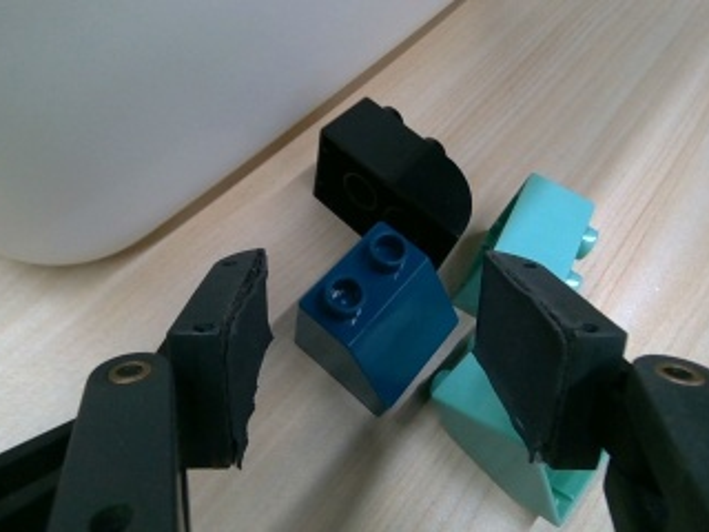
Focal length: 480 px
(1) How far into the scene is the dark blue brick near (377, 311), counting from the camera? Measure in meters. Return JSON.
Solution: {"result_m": 0.113}
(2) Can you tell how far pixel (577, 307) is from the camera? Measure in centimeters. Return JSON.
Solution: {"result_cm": 7.8}
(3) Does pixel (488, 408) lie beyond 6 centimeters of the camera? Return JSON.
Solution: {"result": true}
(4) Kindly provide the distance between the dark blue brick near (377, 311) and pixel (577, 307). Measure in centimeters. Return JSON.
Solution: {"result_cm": 4.6}
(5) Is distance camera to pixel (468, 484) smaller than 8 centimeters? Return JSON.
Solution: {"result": false}
